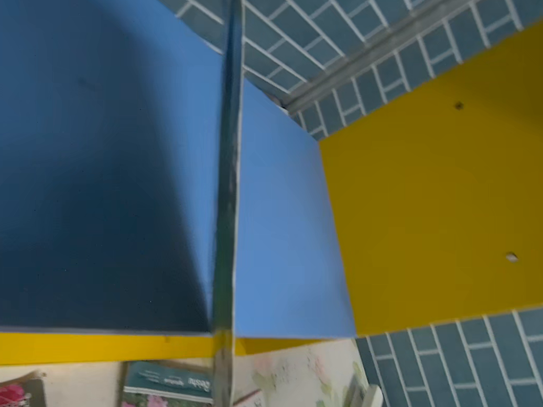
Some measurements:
Between the point at column 512, row 201 and the point at column 73, row 118, the nearer to the camera turns out to be the point at column 73, row 118.
The picture puts the point at column 109, row 328 at a depth of 13 centimeters.
Taking depth into account, the point at column 488, row 375 and the point at column 20, row 387 are 71 centimeters apart.
Between the point at column 486, row 387 and the point at column 357, row 195, the one that lies farther from the camera is the point at column 486, row 387.
The picture puts the point at column 20, row 387 at a depth of 20 centimeters.
As far as I can tell, the point at column 488, row 375 is 64 centimeters from the camera.
